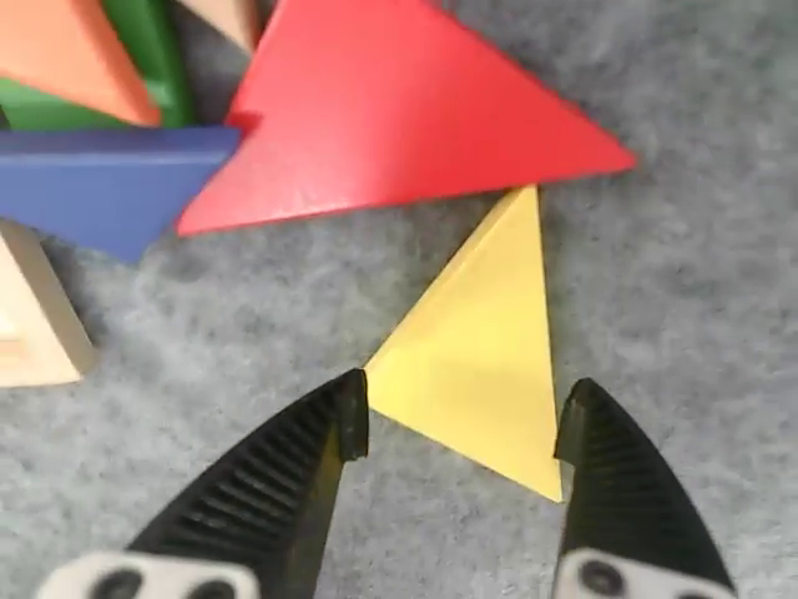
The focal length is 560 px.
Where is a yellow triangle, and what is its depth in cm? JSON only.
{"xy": [461, 373], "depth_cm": 13.3}
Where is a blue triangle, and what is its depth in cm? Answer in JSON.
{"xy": [104, 190], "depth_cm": 11.1}
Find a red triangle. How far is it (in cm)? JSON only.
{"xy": [369, 102], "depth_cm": 10.5}
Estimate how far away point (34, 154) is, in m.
0.105
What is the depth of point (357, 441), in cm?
11.4
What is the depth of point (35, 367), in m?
0.143
